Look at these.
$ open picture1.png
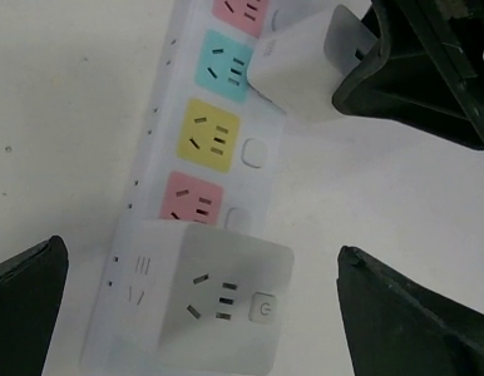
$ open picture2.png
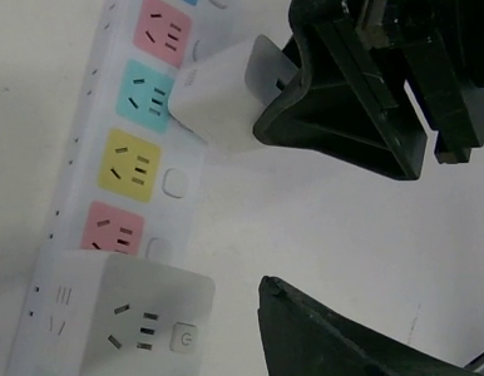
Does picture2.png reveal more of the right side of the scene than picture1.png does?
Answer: yes
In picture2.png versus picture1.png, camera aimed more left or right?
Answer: right
